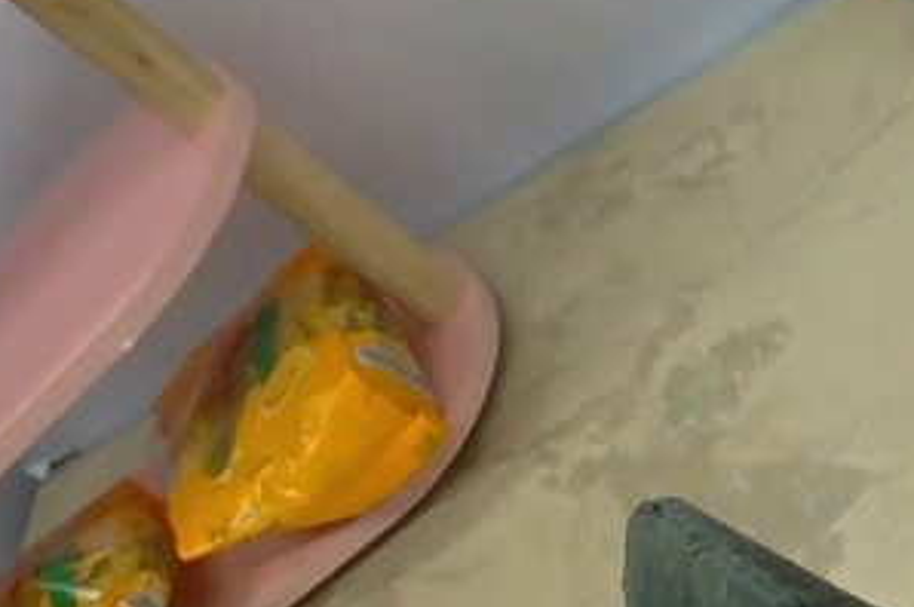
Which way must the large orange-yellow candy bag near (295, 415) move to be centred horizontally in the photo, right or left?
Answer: right
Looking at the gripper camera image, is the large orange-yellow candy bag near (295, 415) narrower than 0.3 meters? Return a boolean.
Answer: true
